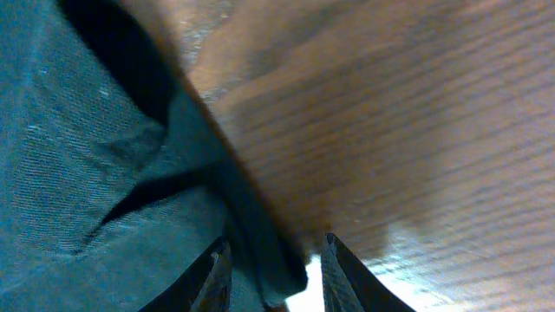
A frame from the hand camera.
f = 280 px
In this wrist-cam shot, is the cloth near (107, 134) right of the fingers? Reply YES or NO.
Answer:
NO
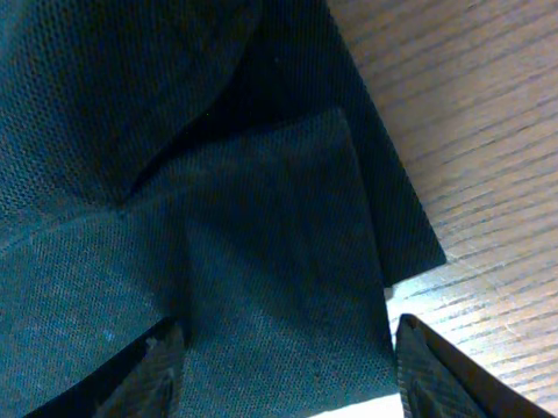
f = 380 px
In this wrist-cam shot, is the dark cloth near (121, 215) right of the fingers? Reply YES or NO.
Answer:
NO
